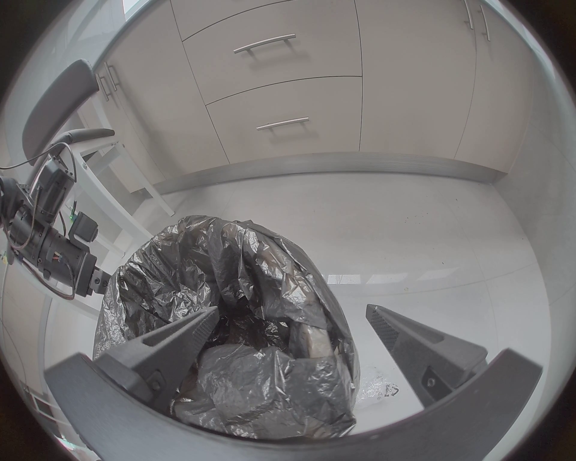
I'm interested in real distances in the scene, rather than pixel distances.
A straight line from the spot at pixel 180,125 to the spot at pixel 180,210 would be 14 in long.
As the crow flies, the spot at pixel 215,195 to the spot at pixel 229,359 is 26 in.
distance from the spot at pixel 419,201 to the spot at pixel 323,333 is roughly 22 in
